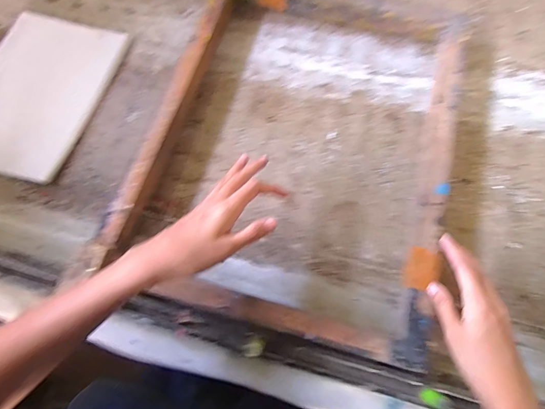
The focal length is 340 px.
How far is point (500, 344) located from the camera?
11.22 inches

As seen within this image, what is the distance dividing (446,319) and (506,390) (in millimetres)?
68

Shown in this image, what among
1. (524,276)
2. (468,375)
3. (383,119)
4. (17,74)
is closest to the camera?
(468,375)

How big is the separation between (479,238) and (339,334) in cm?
23.3

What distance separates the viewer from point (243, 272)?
45.4 centimetres

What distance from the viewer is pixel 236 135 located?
0.510 meters

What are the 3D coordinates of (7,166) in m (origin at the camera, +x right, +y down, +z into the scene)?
(-0.388, -0.060, 0.534)

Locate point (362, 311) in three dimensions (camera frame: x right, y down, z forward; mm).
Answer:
(111, 129, 418)

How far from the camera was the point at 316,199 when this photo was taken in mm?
474

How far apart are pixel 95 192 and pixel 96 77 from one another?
189mm

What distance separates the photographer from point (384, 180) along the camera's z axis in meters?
0.469

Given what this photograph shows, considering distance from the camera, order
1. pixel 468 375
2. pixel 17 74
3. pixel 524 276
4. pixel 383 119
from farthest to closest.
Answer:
pixel 17 74 > pixel 383 119 > pixel 524 276 > pixel 468 375

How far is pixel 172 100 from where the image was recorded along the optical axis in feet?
1.555

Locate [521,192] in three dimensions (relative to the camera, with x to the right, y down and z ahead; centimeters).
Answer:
(35.0, -1.7, 45.0)

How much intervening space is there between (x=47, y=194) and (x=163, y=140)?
0.641 ft

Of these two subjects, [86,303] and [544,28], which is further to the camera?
[544,28]

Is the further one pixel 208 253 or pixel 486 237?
pixel 486 237

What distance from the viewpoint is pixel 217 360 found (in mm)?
429

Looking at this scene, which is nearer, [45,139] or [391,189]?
[391,189]

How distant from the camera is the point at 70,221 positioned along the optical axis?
19.53 inches

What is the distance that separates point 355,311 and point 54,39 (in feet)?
2.015

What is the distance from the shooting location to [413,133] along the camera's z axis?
1.588 feet

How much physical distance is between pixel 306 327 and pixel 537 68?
0.538 meters
